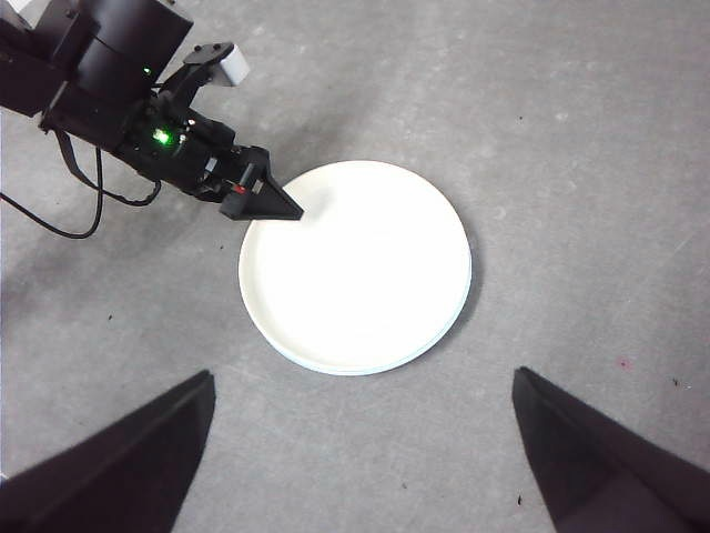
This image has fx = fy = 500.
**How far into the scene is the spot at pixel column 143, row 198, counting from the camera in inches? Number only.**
21.6

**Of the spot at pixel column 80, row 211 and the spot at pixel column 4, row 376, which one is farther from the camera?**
spot at pixel column 80, row 211

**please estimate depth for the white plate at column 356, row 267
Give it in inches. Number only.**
18.2

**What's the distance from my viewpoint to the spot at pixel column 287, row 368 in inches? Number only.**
16.8

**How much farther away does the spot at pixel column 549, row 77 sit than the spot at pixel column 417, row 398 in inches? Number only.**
6.2

